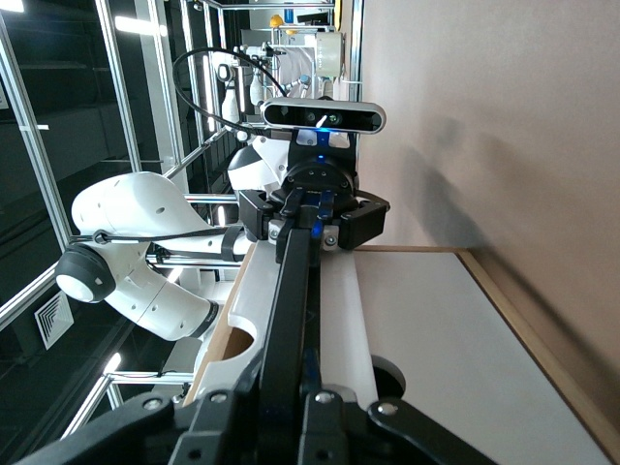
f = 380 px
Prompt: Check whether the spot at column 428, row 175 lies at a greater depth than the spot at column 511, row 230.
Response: Yes

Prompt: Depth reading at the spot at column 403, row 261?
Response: About 12.9 inches

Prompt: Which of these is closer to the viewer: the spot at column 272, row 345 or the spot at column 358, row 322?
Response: The spot at column 272, row 345

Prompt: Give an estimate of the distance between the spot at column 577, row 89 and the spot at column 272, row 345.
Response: About 8.3 inches

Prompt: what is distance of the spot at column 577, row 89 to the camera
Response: About 8.1 inches

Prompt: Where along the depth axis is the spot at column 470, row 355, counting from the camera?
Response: About 8.6 inches

